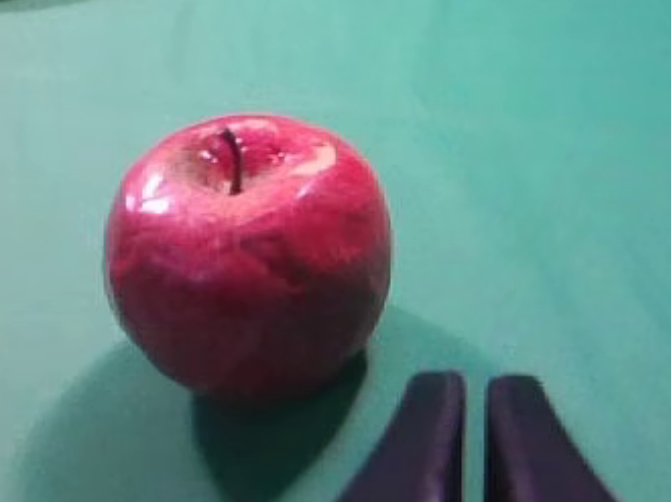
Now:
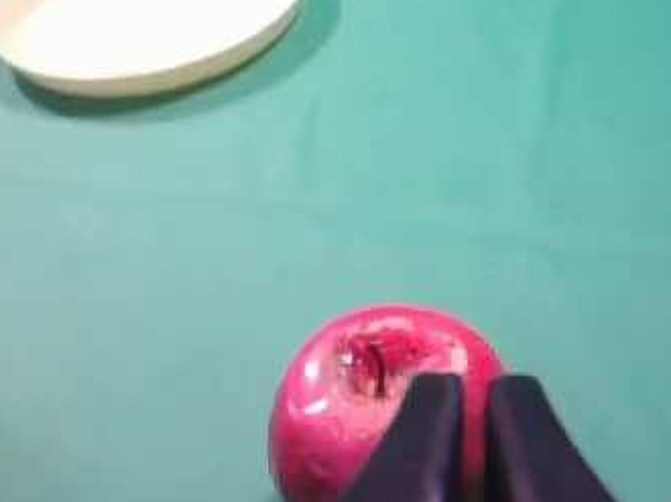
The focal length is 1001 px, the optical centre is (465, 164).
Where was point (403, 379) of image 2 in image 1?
[262, 178]
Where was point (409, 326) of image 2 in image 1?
[273, 127]
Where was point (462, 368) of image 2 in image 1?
[329, 164]
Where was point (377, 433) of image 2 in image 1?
[227, 219]
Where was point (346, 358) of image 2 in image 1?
[198, 154]
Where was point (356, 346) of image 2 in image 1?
[211, 145]
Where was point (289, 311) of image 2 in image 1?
hidden
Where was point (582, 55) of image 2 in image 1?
out of view
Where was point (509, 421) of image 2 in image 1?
on the gripper
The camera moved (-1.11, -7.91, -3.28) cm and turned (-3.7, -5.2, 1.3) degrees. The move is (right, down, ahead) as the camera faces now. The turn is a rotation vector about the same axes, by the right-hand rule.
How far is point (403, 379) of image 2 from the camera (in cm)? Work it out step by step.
Same point in image 1: (262, 178)
Lens distortion: small
Without the rotation = (262, 178) rotated by (3.7, 5.2, -1.3) degrees = (355, 117)
Shift in y = 117 - 379 = -262 px
Pixels from centre = 117 - 164 = -47 px
Depth = (focal length * move down - pixels from centre * move ahead) / shift = (1001 * (-7.91) - (-47) * (-3.28)) / (-262) = (-7917.91 - 154.16) / (-262) = -8072.07 / (-262) = 30.8 cm
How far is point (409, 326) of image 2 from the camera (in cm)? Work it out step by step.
Same point in image 1: (273, 127)
Lens distortion: small
Without the rotation = (273, 127) rotated by (3.7, 5.2, -1.3) degrees = (364, 66)
Shift in y = 66 - 326 = -260 px
Pixels from centre = 66 - 164 = -98 px
Depth = (focal length * move down - pixels from centre * move ahead) / shift = (1001 * (-7.91) - (-98) * (-3.28)) / (-260) = (-7917.91 - 321.44) / (-260) = -8239.35 / (-260) = 31.7 cm
